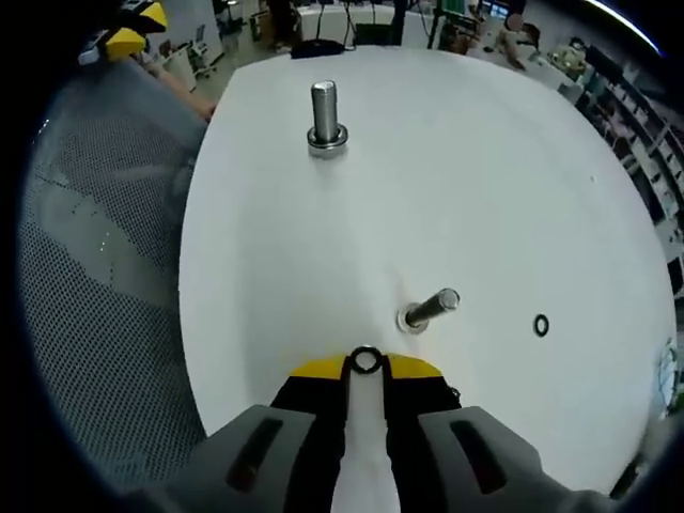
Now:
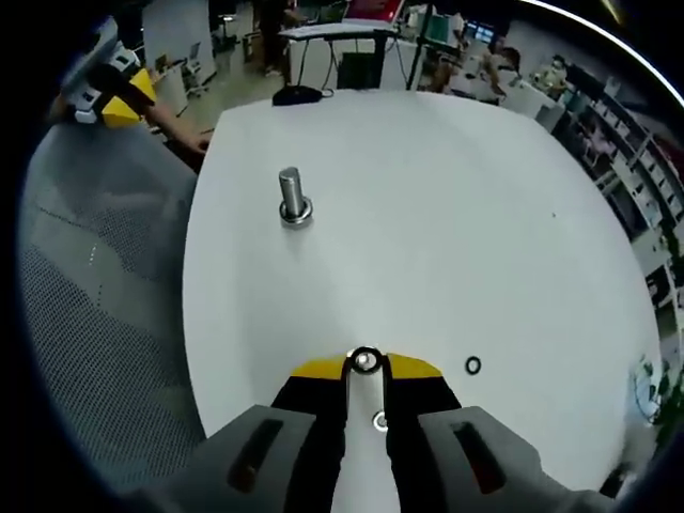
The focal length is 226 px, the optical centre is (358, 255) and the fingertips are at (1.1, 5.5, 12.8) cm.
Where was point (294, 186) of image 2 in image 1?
[328, 101]
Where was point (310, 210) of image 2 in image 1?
[344, 137]
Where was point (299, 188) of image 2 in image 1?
[334, 108]
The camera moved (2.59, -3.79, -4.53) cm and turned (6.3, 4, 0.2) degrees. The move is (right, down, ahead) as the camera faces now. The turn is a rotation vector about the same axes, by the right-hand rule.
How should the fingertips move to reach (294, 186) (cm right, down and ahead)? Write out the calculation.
In image 1: (328, 101)
Lens distortion: too large to triangulate
Depth by eye ~ 20.2 cm
Right of the camera ~ -6.1 cm
Down from the camera ~ -6.6 cm
Offset = (right, down, depth) - fingertips = (-6.1, -6.6, 20.2) - (1.1, 5.5, 12.8) = (-7.2, -12.1, 7.4) cm
Between the fingers? no
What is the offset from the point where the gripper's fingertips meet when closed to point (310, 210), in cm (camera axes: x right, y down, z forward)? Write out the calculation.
In image 1: (344, 137)
Lens distortion: too large to triangulate
Depth by eye ~ 23.8 cm
Right of the camera ~ -5.2 cm
Down from the camera ~ -5.0 cm
Offset = (right, down, depth) - fingertips = (-5.2, -5.0, 23.8) - (1.1, 5.5, 12.8) = (-6.3, -10.5, 11.0) cm
Between the fingers? no
